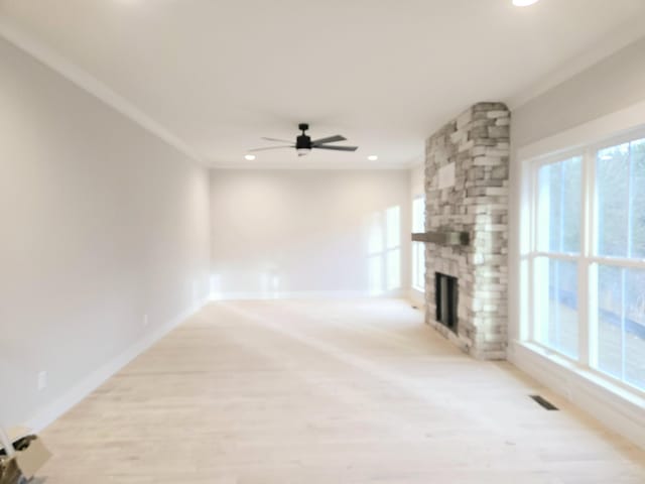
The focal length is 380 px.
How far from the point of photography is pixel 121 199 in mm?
3646

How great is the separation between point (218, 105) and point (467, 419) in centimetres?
341

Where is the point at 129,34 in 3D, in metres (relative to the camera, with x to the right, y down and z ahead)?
(-1.19, -1.28, 2.35)

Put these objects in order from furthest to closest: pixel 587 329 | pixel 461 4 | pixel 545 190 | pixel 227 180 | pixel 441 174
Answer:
pixel 227 180 > pixel 441 174 > pixel 545 190 > pixel 587 329 > pixel 461 4

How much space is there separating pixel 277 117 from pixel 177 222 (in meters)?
2.23

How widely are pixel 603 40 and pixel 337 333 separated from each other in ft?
12.4

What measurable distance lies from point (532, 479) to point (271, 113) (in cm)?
364

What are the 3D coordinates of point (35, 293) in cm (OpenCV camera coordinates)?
(-187, 34, 248)

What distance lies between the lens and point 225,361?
3.82 m

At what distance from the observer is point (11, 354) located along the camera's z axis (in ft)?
7.47

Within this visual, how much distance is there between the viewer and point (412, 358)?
387 centimetres

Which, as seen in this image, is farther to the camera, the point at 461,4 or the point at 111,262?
the point at 111,262

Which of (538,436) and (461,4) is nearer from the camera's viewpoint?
(461,4)

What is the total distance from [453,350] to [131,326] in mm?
3374

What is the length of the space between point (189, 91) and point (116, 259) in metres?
1.68

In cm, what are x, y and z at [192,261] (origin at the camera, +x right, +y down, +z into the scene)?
(-205, 31, 602)

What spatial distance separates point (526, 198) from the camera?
352 centimetres

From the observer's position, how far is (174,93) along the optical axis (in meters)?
3.38

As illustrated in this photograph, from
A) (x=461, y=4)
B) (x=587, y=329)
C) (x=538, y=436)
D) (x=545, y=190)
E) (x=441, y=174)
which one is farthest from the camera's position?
(x=441, y=174)

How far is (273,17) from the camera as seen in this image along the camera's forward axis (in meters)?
2.17

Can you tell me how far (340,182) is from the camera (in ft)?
23.5

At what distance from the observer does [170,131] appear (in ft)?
15.4

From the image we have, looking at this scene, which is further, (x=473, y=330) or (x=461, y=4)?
(x=473, y=330)
